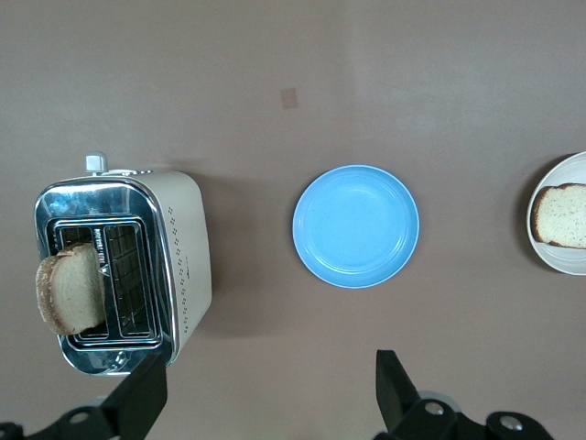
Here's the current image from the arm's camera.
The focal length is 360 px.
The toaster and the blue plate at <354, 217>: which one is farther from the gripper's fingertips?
the blue plate
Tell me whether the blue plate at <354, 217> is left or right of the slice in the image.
right
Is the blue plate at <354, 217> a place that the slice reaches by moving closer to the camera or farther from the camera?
farther
